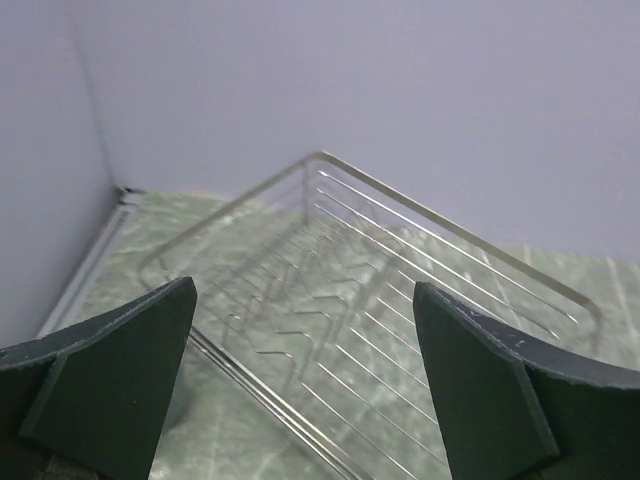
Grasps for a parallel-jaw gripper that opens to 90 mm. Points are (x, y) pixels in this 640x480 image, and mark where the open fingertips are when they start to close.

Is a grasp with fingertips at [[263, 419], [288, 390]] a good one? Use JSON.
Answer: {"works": true}

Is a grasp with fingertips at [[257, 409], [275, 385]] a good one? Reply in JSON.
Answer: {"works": true}

